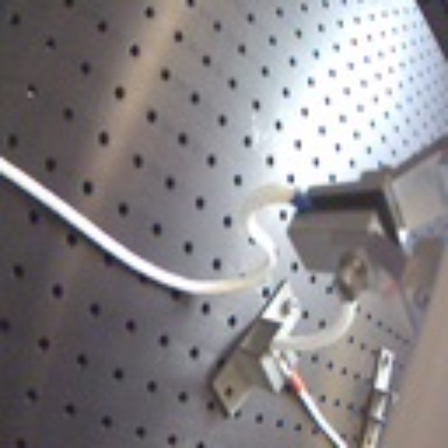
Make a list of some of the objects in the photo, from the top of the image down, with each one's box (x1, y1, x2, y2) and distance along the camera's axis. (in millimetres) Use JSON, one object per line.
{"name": "white tube", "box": [0, 158, 294, 294], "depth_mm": 207}
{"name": "metal bracket", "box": [214, 284, 301, 416], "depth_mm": 259}
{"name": "metal bracket", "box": [360, 346, 396, 448], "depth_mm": 378}

